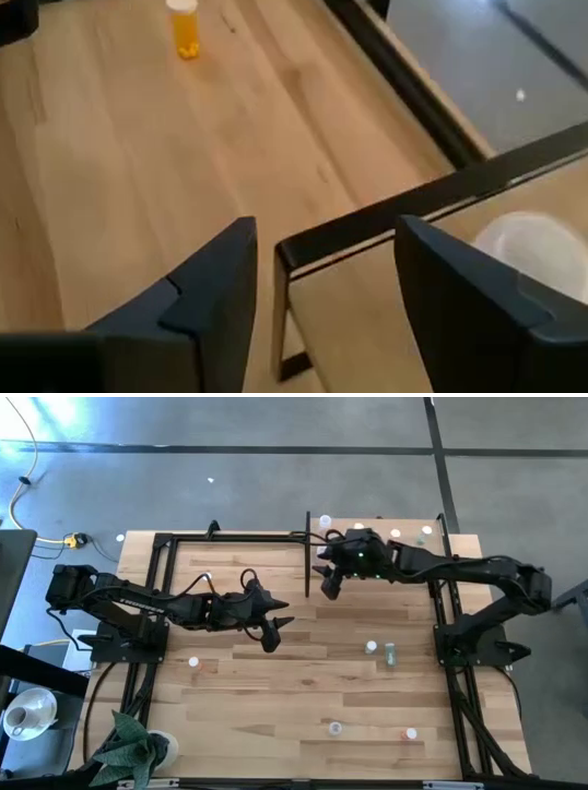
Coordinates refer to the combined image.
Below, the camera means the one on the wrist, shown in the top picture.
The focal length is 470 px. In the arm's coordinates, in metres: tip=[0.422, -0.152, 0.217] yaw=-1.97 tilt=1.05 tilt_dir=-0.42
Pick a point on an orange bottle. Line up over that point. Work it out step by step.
Orange bottle: pixel (184, 25)
Where the gripper would land: (311, 337)
Gap right in the image ≈ -0.103 m
Gap up in the image ≈ 0.305 m
Image right, in the arm's axes = (cos(yaw), sin(yaw)) = (cos(-1.97), sin(-1.97)) = (-0.389, -0.921)
Image up, in the arm's axes = (-sin(yaw), cos(yaw)) = (0.921, -0.389)
Move = gap right · image right + gap up · image up = -0.103 · (-0.389, -0.921) + 0.305 · (0.921, -0.389) = (0.321, -0.024) m
Goal = tip + move = (0.422, -0.152) + (0.321, -0.024) = (0.743, -0.176) m
Distance to move = √(0.321² + (-0.024)²) = 0.322 m
Lined up before moving (within 0.02 m)? 0.322 ≥ 0.02, so no
